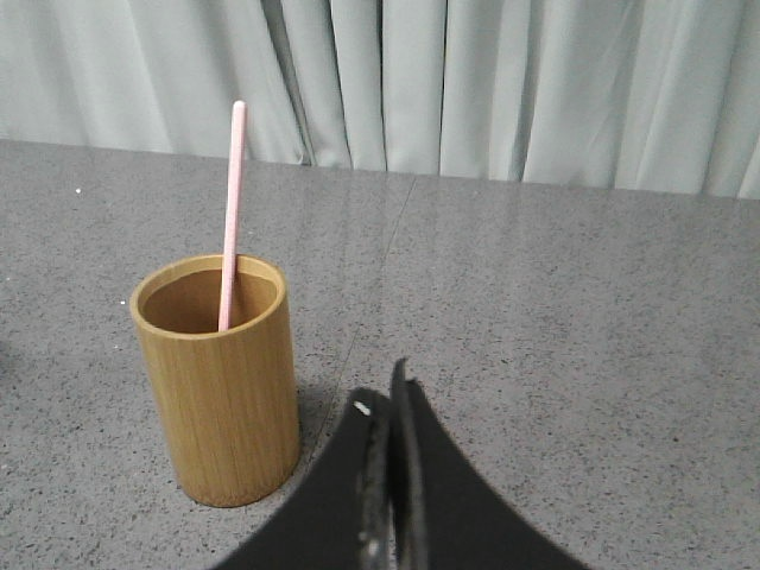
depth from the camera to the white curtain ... 667 mm
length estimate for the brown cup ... 149 mm
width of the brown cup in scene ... 76 mm
